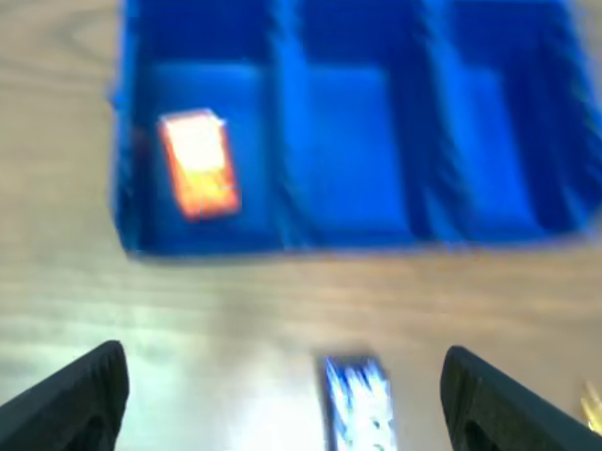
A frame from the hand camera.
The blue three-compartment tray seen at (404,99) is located 0.267 meters from the end effector's fingertips.
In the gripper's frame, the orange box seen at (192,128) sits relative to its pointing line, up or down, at 0.002 meters up.
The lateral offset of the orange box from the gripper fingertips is 0.064 meters left.
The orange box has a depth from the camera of 0.268 meters.
